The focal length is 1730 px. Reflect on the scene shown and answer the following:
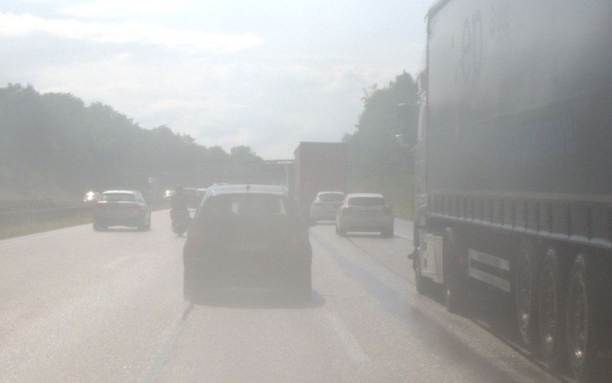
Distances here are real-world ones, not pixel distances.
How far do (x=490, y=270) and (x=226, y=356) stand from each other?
5522 millimetres

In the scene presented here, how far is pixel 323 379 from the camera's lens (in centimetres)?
1404

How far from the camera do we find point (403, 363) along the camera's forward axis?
51.3 ft

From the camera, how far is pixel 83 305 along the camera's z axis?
22.7 metres

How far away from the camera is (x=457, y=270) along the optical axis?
22.2m

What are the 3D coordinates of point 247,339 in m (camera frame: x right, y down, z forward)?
(-0.60, 1.52, 17.86)

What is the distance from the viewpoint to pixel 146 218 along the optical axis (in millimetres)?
60891

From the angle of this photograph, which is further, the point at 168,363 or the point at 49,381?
the point at 168,363

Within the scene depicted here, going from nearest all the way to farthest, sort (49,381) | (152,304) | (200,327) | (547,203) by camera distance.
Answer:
(49,381) → (547,203) → (200,327) → (152,304)

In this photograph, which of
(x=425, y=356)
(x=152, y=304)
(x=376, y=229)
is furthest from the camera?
(x=376, y=229)

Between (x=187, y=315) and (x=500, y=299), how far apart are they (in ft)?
12.3

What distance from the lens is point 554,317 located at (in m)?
15.4

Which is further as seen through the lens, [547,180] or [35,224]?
[35,224]

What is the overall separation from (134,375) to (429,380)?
8.05 ft

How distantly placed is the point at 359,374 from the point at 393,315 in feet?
22.4

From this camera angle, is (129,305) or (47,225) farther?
(47,225)

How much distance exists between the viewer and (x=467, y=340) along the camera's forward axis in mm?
18320

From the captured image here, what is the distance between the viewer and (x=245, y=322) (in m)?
20.3

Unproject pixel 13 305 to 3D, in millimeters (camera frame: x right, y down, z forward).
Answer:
(-3784, 1475, 22321)

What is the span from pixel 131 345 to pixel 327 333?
8.40 feet

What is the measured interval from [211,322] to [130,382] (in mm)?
6492

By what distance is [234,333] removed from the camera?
61.4 ft

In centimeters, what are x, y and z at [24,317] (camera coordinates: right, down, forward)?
(-334, 148, 2051)
